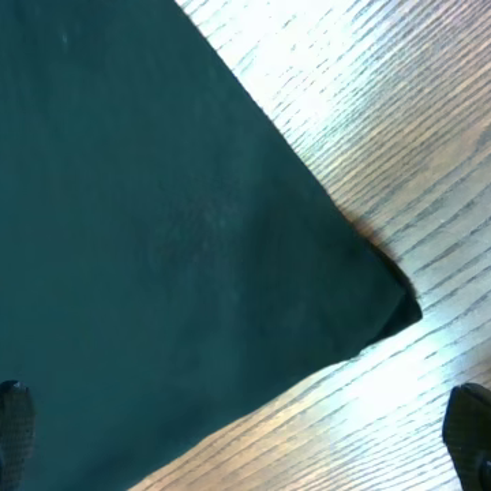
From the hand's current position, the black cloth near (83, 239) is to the left.
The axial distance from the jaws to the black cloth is 6.3 inches.
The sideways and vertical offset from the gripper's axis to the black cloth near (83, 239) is 3.5 inches to the left and 1.3 inches down.
